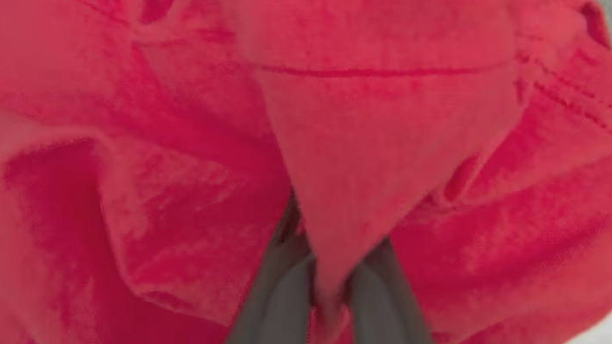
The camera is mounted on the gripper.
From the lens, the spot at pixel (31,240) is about 11 cm away.
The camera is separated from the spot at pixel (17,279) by 11 cm.
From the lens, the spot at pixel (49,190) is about 11 cm away.
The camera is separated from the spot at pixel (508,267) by 12 cm.
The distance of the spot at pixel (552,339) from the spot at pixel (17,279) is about 14 cm.
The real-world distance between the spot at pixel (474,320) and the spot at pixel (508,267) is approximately 2 cm.
